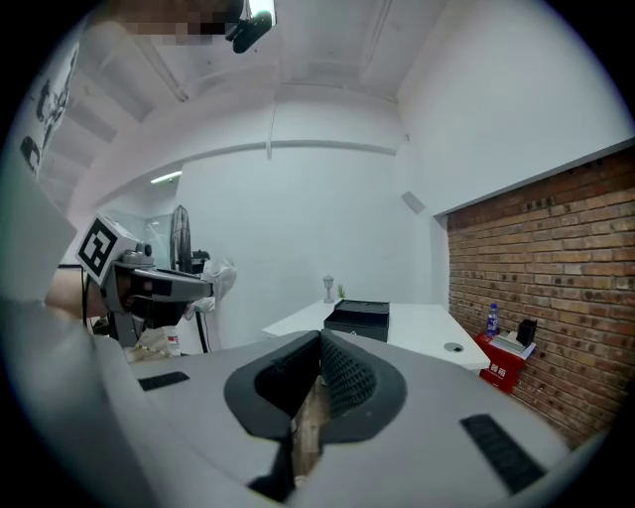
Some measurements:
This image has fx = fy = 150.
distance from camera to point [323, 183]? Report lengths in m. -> Roughly 1.385 meters from the viewpoint.
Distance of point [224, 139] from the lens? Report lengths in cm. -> I'd estimate 131.0 centimeters.
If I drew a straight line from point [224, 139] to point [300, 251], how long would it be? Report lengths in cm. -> roughly 158.2 centimeters
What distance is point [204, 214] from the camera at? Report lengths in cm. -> It's about 133.0 centimeters away.
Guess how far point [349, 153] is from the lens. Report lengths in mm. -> Roughly 1412 millimeters from the viewpoint.
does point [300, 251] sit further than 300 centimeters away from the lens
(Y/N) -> N
